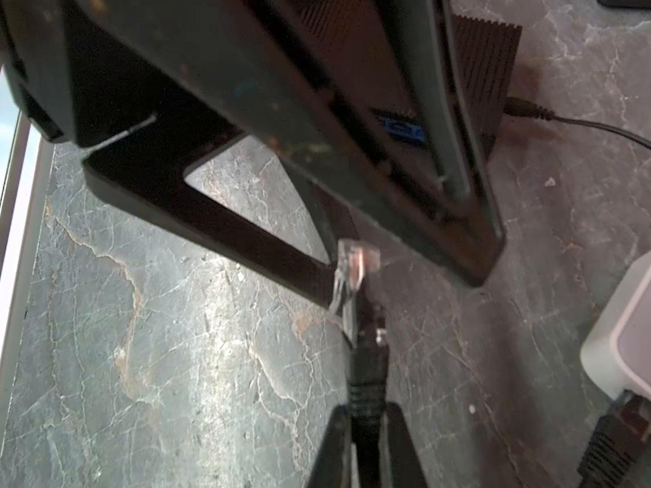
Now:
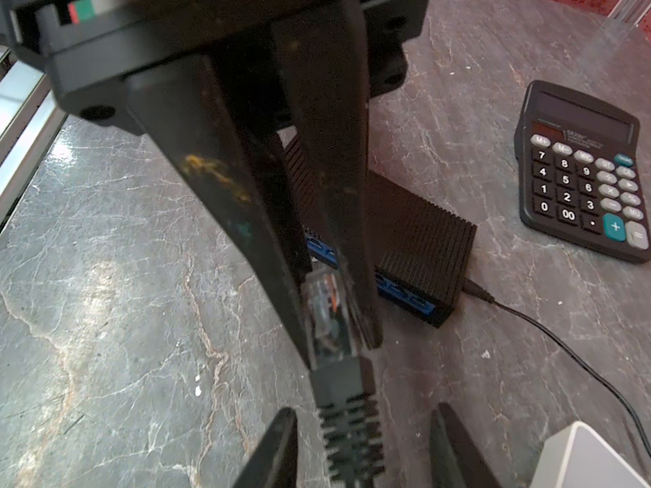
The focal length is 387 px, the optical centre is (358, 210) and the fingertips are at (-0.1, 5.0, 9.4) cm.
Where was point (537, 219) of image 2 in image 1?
out of view
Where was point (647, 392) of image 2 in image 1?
out of view
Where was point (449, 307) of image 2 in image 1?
[490, 137]
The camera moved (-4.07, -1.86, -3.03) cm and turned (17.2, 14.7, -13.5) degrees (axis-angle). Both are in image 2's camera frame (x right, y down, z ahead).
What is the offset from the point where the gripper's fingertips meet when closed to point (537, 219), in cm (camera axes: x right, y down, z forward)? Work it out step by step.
In image 1: out of view, so can't triangulate
Depth ≈ 30.8 cm
Right of the camera = (x − centre x) × depth / focal length = (537 − 358) × 30.8 / 387 = 14.2 cm
Down from the camera = (y − centre y) × depth / focal length = (219 − 210) × 30.8 / 387 = 0.7 cm
From the fingertips = (right, down, depth) − fingertips = (14.2, 0.7, 30.8) − (-0.1, 5.0, 9.4) = (14.3, -4.3, 21.4) cm
Between the fingers? no
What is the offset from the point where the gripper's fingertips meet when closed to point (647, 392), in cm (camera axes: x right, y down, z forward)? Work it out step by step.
In image 1: out of view, so can't triangulate
Depth ≈ 26.0 cm
Right of the camera ≈ 19.5 cm
Down from the camera ≈ 11.5 cm
From the fingertips = (right, down, depth) − fingertips = (19.5, 11.5, 26.0) − (-0.1, 5.0, 9.4) = (19.6, 6.5, 16.6) cm
Between the fingers? no
